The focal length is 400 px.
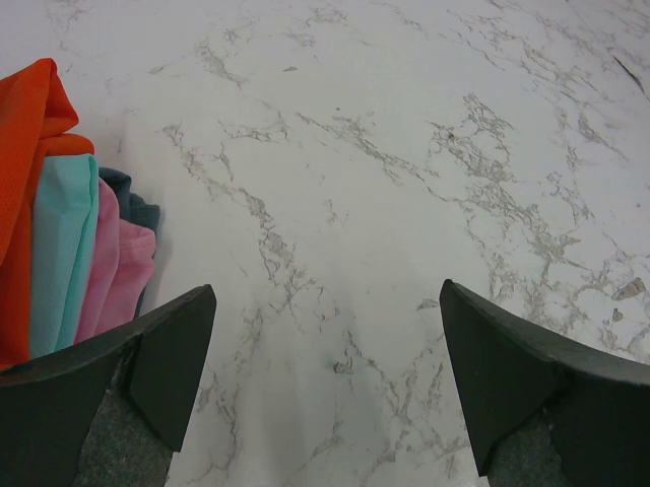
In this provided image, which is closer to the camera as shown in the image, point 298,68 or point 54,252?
point 54,252

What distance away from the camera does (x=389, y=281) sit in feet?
0.78

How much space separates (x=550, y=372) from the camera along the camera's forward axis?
75mm

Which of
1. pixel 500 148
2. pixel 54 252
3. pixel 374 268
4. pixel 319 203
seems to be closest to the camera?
pixel 54 252

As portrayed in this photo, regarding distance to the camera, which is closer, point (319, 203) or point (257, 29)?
point (319, 203)

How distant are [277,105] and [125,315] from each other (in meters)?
0.19

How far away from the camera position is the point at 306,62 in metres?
0.34

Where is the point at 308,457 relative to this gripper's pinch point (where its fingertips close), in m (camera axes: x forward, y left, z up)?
(0.040, 0.009, -0.083)

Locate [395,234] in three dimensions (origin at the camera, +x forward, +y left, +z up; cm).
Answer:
(25.5, -4.1, 0.6)

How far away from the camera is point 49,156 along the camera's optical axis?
18.4 cm

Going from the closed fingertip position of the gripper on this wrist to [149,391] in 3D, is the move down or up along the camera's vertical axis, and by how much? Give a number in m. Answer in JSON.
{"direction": "down", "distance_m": 0.017}

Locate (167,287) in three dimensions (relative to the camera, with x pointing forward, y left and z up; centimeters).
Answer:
(23.1, 9.5, -2.5)

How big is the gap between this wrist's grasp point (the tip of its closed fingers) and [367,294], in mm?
88

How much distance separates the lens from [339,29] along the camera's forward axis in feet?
1.20

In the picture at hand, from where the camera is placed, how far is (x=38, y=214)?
0.17 metres

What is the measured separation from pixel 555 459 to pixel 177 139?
29.0 centimetres

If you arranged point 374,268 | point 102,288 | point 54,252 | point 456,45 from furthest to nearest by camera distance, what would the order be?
point 456,45 → point 374,268 → point 102,288 → point 54,252

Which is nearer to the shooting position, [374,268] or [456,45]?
[374,268]

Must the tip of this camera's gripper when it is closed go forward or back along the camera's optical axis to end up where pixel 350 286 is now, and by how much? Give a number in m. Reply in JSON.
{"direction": "forward", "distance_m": 0.086}

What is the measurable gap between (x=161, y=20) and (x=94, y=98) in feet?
0.36

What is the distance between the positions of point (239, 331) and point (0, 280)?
108 millimetres

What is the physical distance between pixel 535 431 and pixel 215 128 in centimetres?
28.0

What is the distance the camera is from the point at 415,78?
33.3 cm

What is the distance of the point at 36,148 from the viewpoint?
0.589 ft

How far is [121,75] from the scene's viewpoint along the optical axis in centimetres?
32.3

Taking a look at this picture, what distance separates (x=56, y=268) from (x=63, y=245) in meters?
0.01

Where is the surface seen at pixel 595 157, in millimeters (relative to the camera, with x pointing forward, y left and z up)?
(294, -198, 65)
